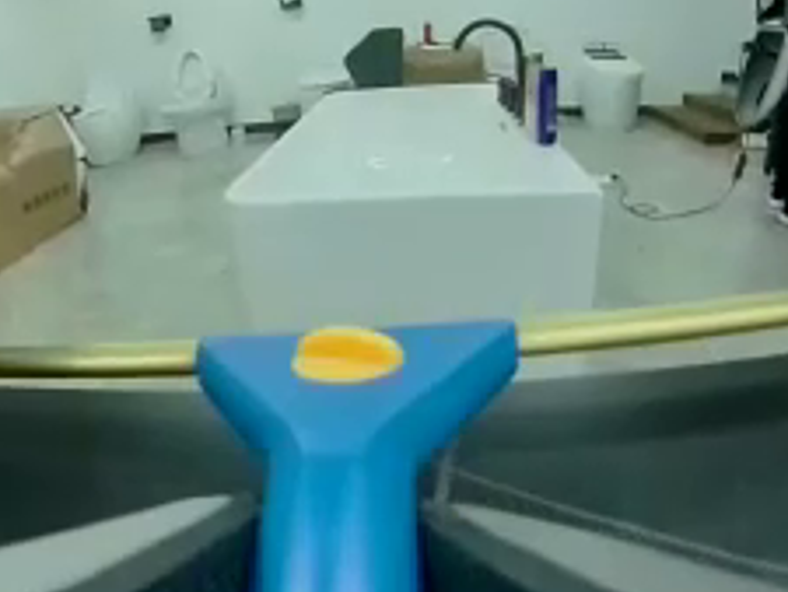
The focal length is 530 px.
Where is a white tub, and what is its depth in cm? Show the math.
Position in the image: (401, 204)
Edges: (233, 217), (600, 194)
Apparent size = √((600 − 233)² + (217 − 194)²) = 368 px
Physical size ≈ 70.7 cm
Depth = focal length × physical size / apparent size = 530 × 70.7 / 368 = 101.8 cm
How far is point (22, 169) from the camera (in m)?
2.35
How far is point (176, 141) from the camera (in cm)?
441.9
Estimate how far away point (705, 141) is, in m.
3.14
